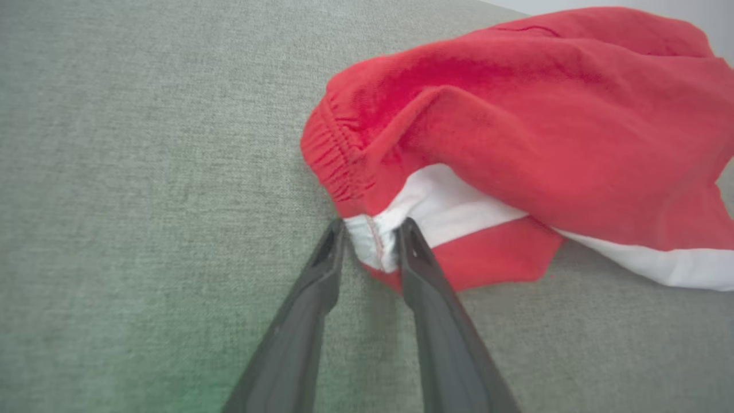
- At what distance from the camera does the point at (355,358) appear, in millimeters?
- 100 mm
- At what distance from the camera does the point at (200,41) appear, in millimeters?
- 147 mm
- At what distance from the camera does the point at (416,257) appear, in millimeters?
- 89 mm
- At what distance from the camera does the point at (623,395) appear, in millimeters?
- 123 mm
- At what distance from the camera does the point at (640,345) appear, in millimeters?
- 136 mm
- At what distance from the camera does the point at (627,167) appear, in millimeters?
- 119 mm
